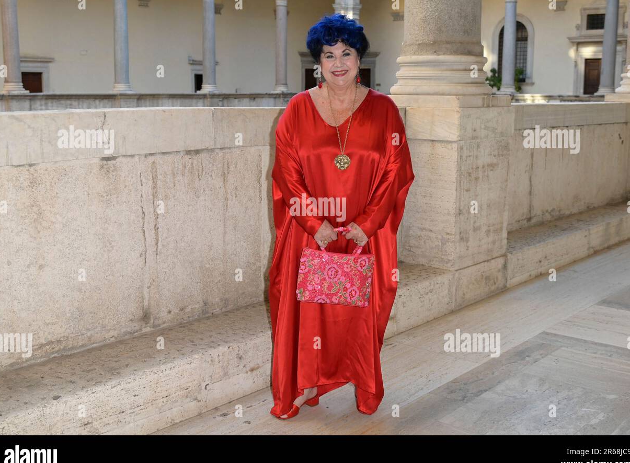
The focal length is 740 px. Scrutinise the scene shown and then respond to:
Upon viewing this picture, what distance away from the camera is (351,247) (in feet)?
10.2

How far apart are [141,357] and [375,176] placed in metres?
1.25

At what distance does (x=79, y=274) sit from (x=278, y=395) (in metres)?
1.00

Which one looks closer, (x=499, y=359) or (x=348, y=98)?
(x=348, y=98)

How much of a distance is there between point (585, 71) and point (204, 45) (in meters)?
14.4

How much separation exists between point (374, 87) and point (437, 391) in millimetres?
28776

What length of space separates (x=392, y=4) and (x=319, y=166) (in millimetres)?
28481

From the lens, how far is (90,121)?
3.14 metres

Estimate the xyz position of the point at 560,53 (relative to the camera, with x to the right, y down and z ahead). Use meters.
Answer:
(9.10, -6.59, 27.31)

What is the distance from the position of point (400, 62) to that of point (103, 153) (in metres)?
2.57

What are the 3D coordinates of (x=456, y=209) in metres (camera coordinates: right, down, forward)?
(0.92, -0.14, 4.81)

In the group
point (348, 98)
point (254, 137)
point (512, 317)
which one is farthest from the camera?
point (512, 317)

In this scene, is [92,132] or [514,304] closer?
[92,132]

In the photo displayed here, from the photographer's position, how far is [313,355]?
10.1ft

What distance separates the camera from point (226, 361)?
3355 mm

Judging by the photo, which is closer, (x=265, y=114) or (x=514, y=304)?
(x=265, y=114)

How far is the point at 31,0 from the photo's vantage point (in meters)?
21.4

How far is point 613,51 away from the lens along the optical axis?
21.9 meters

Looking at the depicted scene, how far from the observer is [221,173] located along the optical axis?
374 cm

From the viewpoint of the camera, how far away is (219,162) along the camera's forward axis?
146 inches

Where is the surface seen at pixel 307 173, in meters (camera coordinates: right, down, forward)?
(-0.03, -0.24, 3.01)

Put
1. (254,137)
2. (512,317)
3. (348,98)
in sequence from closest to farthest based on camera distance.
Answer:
(348,98)
(254,137)
(512,317)
